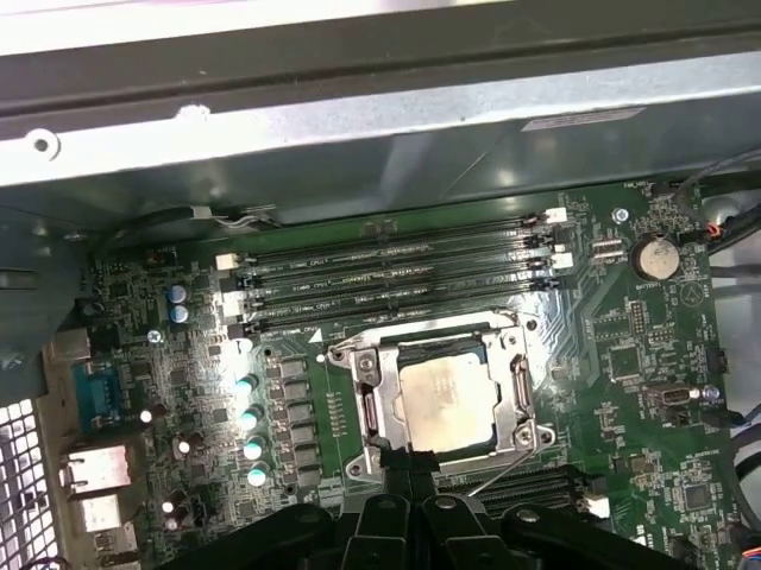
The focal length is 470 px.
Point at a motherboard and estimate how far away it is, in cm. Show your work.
Pixel: (524, 337)
Opposite edges: (78, 412), (723, 372)
Size in pixels = √((723 - 78)² + (412 - 372)²) = 646 px
Physical size ≈ 30.8 cm
Depth = focal length × physical size / size in pixels = 470 × 30.8 / 646 = 22.4 cm
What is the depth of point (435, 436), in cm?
22.1
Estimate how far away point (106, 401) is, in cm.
21.2
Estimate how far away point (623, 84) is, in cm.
7.7
